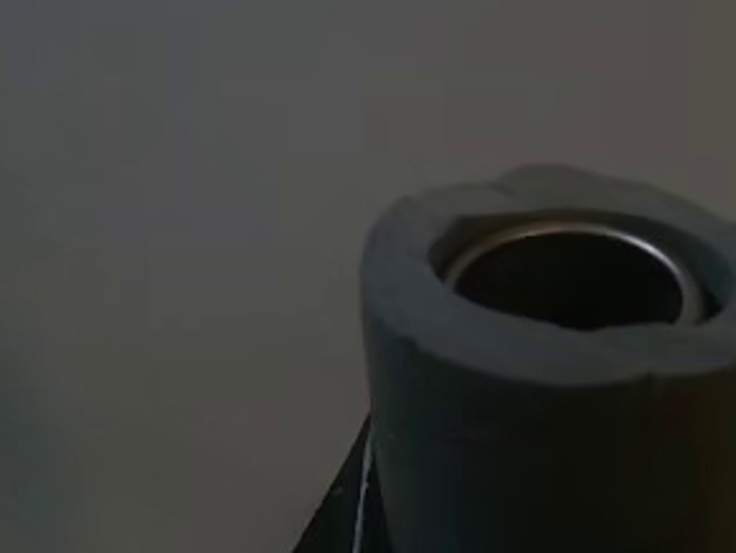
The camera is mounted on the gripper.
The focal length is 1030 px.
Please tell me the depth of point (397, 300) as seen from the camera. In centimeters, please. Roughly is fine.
7 centimeters
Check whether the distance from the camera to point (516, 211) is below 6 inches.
yes
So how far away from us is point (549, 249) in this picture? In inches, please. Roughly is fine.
3 inches
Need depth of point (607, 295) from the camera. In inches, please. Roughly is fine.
3 inches
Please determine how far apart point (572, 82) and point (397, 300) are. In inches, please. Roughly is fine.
13 inches
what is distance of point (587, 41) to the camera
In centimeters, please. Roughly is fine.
36 centimeters
